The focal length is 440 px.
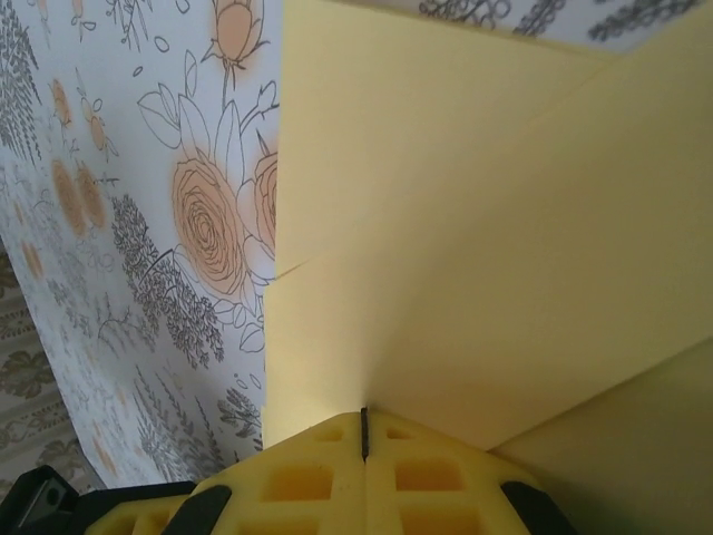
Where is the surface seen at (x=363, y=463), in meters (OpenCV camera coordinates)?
(0.001, 0.031, 0.068)

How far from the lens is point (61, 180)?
0.219 m

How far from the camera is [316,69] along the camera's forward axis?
7.5 cm

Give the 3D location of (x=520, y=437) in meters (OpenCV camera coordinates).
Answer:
(0.025, 0.026, 0.066)

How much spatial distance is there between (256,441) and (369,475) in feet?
0.292

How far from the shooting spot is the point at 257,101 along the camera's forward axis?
0.088m

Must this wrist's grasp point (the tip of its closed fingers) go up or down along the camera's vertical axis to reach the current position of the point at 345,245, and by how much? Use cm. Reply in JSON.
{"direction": "up", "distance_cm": 4.0}

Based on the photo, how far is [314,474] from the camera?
0.070m

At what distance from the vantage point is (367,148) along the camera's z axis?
0.072 meters

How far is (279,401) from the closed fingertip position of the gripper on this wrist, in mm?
35

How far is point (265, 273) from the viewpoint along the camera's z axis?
106 mm

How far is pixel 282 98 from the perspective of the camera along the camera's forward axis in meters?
0.083

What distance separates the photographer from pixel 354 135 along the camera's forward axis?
7.3 cm

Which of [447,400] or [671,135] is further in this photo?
[447,400]

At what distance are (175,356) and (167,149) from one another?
0.288 feet

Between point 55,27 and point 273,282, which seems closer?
point 273,282

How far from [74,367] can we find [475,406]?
422mm

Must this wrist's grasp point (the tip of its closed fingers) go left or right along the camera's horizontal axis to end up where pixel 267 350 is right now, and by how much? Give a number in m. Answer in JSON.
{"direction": "left", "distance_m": 0.026}

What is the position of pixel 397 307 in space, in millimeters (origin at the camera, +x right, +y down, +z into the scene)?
(6, 7, 76)

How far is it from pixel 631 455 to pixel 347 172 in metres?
0.059

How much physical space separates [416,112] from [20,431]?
0.740 meters

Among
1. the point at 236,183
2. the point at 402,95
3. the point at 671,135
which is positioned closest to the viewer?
the point at 671,135

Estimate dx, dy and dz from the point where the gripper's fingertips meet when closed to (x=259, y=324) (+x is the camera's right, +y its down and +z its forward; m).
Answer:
(-0.028, -0.020, 0.023)

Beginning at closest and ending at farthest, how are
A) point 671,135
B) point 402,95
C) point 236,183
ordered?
point 671,135 < point 402,95 < point 236,183

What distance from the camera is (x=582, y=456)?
2.36 inches

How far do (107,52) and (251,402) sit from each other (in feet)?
0.385

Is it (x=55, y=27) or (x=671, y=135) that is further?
(x=55, y=27)
